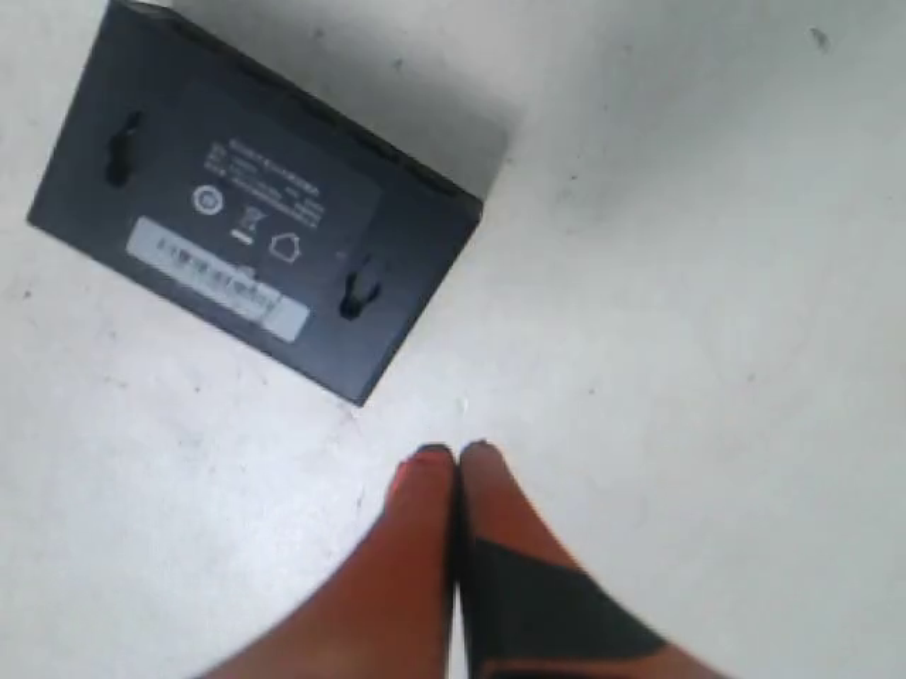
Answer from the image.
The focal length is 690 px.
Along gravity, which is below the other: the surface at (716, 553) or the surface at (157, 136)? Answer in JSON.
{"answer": "surface at (716, 553)"}

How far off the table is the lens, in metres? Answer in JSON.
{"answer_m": 0.158}

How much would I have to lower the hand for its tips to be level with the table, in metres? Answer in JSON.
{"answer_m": 0.056}

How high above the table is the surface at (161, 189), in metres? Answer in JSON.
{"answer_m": 0.022}

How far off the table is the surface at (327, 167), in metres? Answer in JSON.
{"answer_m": 0.021}

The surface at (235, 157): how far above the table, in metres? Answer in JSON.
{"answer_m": 0.022}

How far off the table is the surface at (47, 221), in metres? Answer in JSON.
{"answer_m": 0.021}

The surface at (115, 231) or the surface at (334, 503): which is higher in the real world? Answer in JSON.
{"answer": "surface at (115, 231)"}

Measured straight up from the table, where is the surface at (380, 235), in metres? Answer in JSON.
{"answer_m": 0.021}

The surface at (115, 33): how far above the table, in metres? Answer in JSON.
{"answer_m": 0.021}

